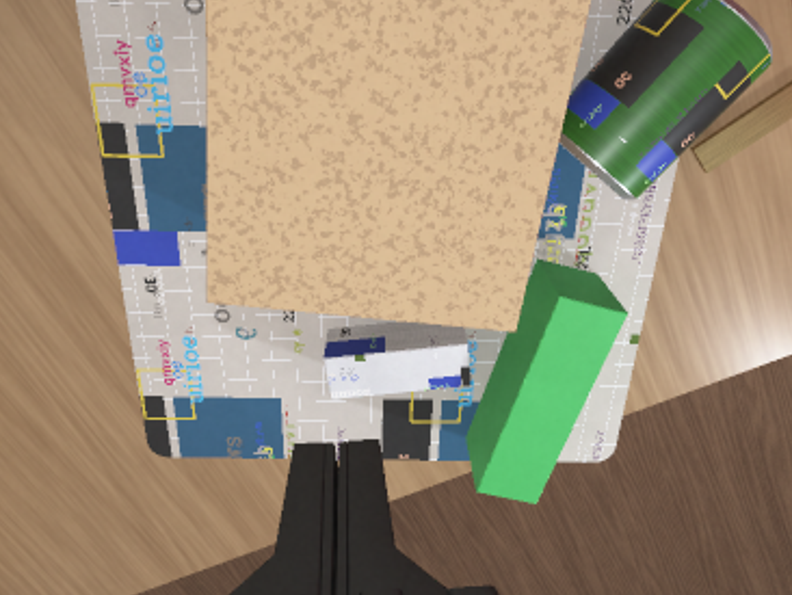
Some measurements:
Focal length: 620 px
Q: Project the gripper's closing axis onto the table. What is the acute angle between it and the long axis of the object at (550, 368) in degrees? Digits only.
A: 72
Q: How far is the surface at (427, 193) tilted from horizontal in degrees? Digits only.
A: 0
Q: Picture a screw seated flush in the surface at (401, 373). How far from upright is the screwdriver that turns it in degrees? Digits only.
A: 0
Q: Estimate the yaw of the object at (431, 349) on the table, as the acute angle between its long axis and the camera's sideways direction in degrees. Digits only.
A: 6
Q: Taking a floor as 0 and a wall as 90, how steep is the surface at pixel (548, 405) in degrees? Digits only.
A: 0
